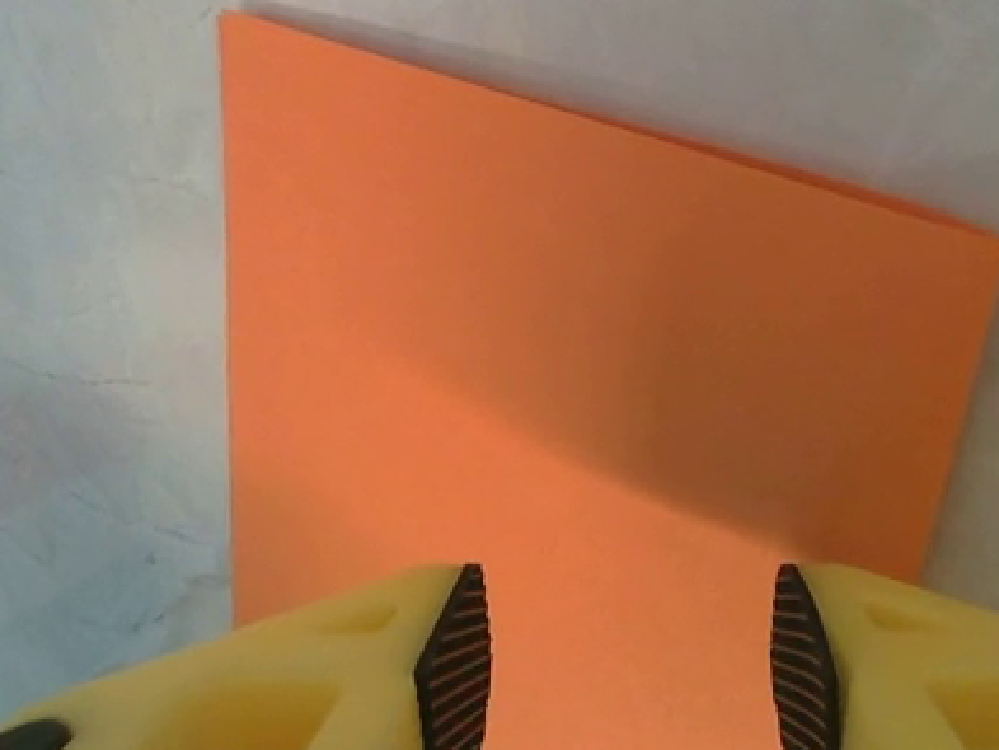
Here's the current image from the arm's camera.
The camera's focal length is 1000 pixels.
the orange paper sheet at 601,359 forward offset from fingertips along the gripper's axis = 2 cm
